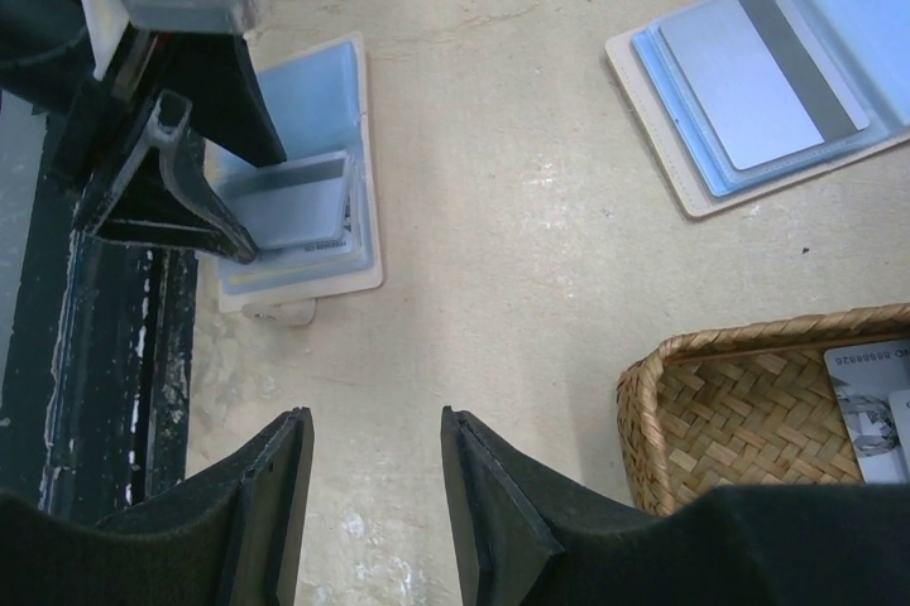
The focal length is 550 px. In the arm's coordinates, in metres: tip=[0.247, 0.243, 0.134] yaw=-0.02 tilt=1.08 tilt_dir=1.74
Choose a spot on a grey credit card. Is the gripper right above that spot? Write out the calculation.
Grey credit card: pixel (774, 95)
Spot straight below the gripper: (463, 461)
Offset right in the image ≈ 0.151 m
Offset up in the image ≈ 0.153 m
Image right, in the arm's axes = (cos(yaw), sin(yaw)) = (cos(-0.02), sin(-0.02)) = (1.000, -0.020)
Image up, in the arm's axes = (-sin(yaw), cos(yaw)) = (0.020, 1.000)
Move = offset right · image right + offset up · image up = 0.151 · (1.000, -0.020) + 0.153 · (0.020, 1.000) = (0.154, 0.150) m
New position = tip + move = (0.247, 0.243) + (0.154, 0.150) = (0.401, 0.393) m
Distance to move = √(0.154² + 0.150²) = 0.215 m
Lined up (within 0.02 m)? 0.215 ≥ 0.02, so no
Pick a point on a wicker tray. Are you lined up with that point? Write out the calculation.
Wicker tray: pixel (726, 400)
Spot straight below the gripper: (463, 461)
Offset right in the image ≈ 0.113 m
Offset up in the image ≈ 0.022 m
Image right, in the arm's axes = (cos(yaw), sin(yaw)) = (cos(-0.02), sin(-0.02)) = (1.000, -0.020)
Image up, in the arm's axes = (-sin(yaw), cos(yaw)) = (0.020, 1.000)
Move = offset right · image right + offset up · image up = 0.113 · (1.000, -0.020) + 0.022 · (0.020, 1.000) = (0.113, 0.020) m
New position = tip + move = (0.247, 0.243) + (0.113, 0.020) = (0.360, 0.263) m
Distance to move = √(0.113² + 0.020²) = 0.115 m
Lined up (within 0.02 m)? 0.115 ≥ 0.02, so no
